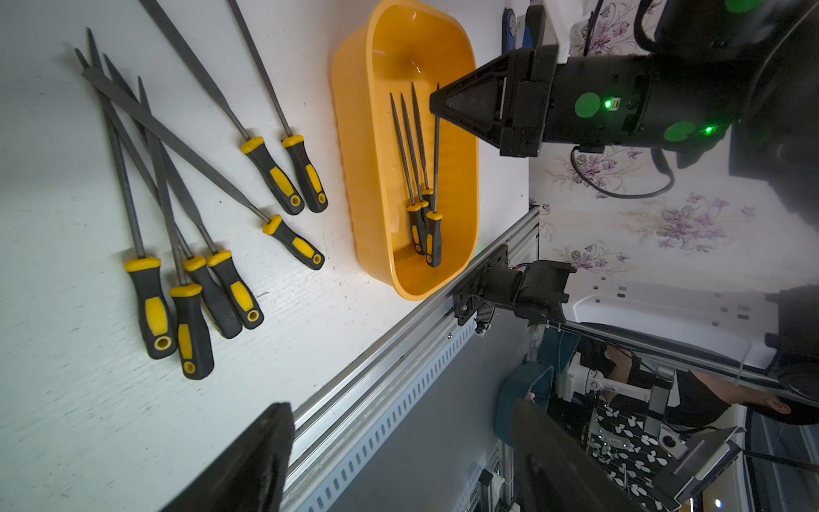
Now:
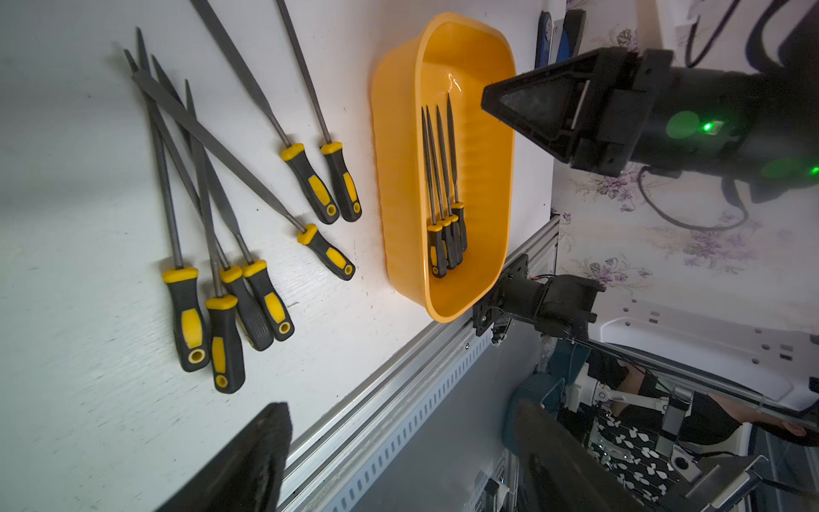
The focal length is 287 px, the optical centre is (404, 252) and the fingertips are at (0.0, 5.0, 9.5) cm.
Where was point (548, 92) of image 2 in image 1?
[481, 91]
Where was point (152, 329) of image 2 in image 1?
[117, 318]
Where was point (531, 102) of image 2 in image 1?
[469, 102]
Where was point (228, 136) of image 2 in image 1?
[185, 130]
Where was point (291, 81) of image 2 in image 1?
[249, 78]
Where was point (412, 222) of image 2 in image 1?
[376, 208]
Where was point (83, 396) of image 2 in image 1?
[48, 384]
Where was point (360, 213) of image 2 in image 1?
[326, 203]
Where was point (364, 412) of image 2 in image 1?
[344, 402]
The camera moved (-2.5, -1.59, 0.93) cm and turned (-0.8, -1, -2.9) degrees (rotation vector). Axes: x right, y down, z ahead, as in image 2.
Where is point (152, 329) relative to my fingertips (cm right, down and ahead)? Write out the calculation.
Match in image 1: (117, 318)
Lens distortion: small
Without the rotation = (117, 318) rotated by (0.8, 1, 2.9) degrees = (125, 299)
Disparity in y = 299 - 329 = -30 px
Pixels from centre = 299 - 252 = 47 px
Depth = (focal length * move down - pixels from centre * move ahead) / disparity = (287 * (-1.59) - 47 * 0.93) / (-30) = (-456.33 - 43.71) / (-30) = -500.04 / (-30) = 16.7 cm
Right of the camera: about -14.7 cm
Down from the camera: about 4.2 cm
From the fingertips = (right, down, depth) - fingertips = (-14.7, 4.2, 16.7) - (0.0, 5.0, 9.5) = (-14.7, -0.8, 7.2) cm
Between the fingers? no
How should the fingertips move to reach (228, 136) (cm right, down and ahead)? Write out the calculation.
Match in image 1: (185, 130)
Lens distortion: small
Without the rotation = (185, 130) rotated by (0.8, 1, 2.9) degrees = (198, 116)
Disparity in x = 198 - 228 = -30 px
Pixels from centre = 198 - 404 = -206 px
Depth = (focal length * move right - pixels from centre * move ahead) / disparity = (287 * (-2.5) - (-206) * 0.93) / (-30) = (-717.5 - (-191.58)) / (-30) = -525.92 / (-30) = 17.5 cm
Right of the camera: about -10.7 cm
Down from the camera: about -6.6 cm
From the fingertips = (right, down, depth) - fingertips = (-10.7, -6.6, 17.5) - (0.0, 5.0, 9.5) = (-10.7, -11.6, 8.0) cm
Between the fingers? no
